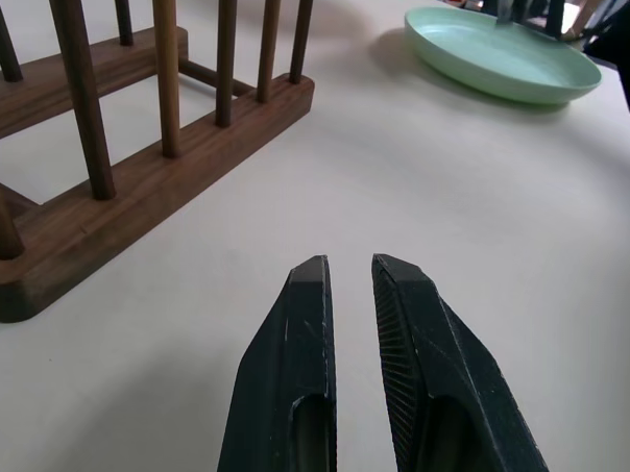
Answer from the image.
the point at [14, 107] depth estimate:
194 millimeters.
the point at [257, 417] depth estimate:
58 millimeters.
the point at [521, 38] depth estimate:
461 millimeters.
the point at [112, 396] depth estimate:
125 millimeters.
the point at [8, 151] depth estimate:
189 millimeters.
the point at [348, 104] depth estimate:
295 millimeters.
